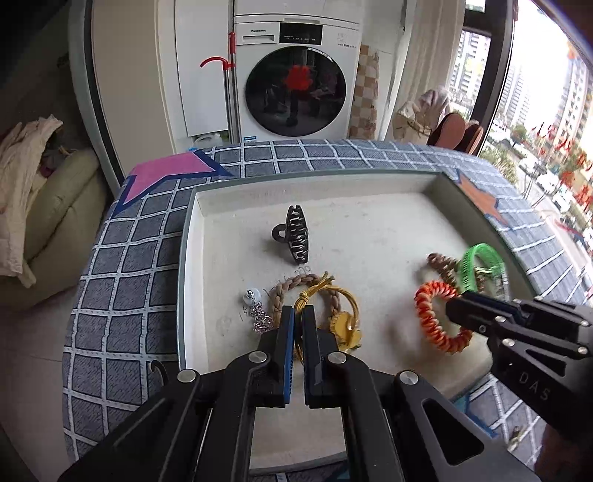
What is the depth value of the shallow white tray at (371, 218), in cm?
21.5
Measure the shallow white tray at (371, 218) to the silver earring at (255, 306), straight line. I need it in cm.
13.9
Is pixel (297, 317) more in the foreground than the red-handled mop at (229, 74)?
Yes
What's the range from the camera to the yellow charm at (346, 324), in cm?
13.8
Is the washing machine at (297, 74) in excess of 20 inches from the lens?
Yes
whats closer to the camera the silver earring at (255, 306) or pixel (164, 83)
silver earring at (255, 306)
